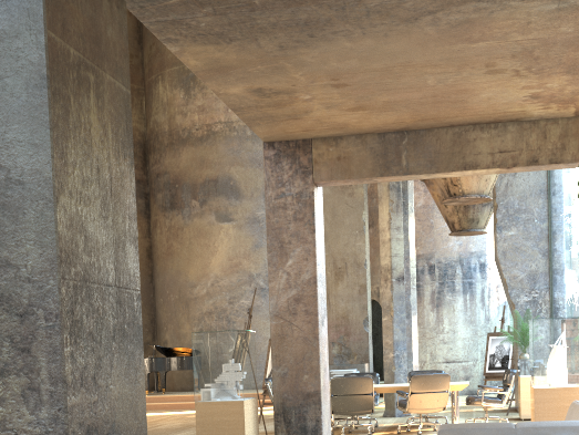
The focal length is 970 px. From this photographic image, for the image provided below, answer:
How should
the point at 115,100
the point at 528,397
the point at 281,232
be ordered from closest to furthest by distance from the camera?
the point at 115,100 < the point at 281,232 < the point at 528,397

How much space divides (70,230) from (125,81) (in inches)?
50.4

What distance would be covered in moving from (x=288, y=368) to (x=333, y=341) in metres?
6.97

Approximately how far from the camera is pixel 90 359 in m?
4.77

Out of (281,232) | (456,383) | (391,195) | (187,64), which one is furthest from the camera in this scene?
(391,195)

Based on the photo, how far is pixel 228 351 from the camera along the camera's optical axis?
43635mm

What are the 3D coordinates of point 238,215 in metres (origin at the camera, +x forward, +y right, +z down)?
(26.34, -1.35, -0.03)

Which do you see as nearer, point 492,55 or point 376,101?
point 492,55

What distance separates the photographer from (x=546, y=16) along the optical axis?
8.29m

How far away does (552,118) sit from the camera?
11811 mm

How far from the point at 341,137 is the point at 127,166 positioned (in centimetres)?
687

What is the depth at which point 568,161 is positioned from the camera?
11716mm

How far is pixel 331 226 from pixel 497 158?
7571mm

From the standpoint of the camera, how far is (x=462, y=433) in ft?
21.2

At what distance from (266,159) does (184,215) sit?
14611 mm

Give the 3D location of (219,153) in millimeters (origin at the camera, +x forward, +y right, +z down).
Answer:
(26589, -1842, -1634)

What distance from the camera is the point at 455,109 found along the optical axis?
11.2 m

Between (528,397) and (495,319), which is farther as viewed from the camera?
(495,319)

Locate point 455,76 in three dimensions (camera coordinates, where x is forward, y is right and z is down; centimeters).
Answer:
(991, 160, -132)

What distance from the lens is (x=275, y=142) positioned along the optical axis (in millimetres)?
12405

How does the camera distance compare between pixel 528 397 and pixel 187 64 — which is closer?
pixel 187 64

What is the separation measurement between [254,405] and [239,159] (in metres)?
15.4

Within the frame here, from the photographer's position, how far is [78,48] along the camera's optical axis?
5.04 meters
